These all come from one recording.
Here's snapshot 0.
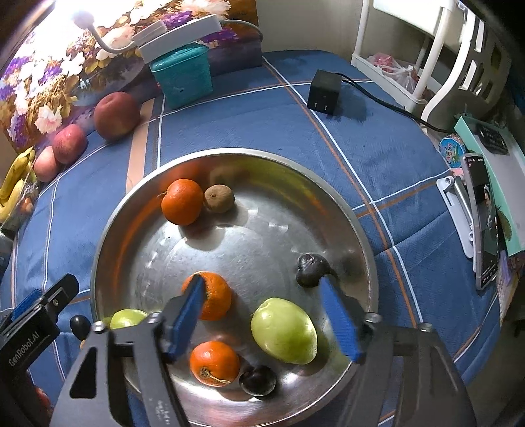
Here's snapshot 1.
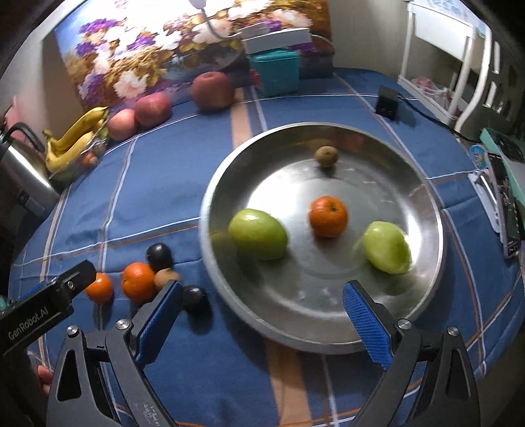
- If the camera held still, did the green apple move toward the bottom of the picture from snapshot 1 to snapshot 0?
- Yes.
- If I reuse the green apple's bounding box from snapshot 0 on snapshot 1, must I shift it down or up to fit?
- Up.
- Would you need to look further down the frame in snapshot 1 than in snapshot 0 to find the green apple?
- No.
